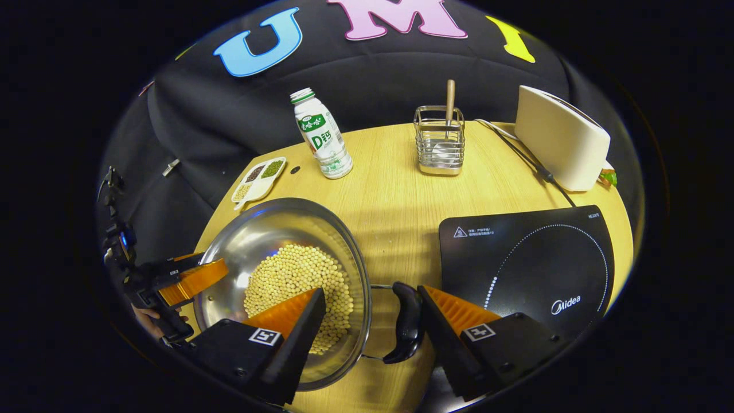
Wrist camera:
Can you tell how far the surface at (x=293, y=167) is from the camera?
Roughly 43.1 cm.

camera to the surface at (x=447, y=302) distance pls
Roughly 10.6 cm.

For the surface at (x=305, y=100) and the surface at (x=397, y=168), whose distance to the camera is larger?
The surface at (x=397, y=168).

